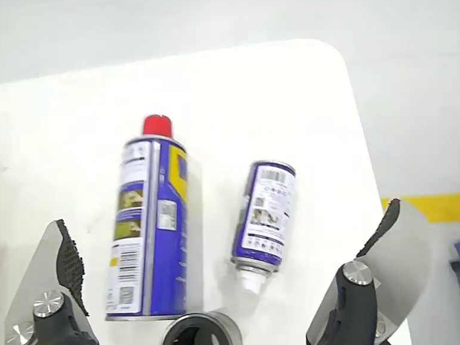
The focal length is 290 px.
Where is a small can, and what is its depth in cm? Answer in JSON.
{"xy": [265, 220], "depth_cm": 23.9}
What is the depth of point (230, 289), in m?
0.267
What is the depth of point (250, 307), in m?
0.258
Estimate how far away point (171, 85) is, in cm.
36.6
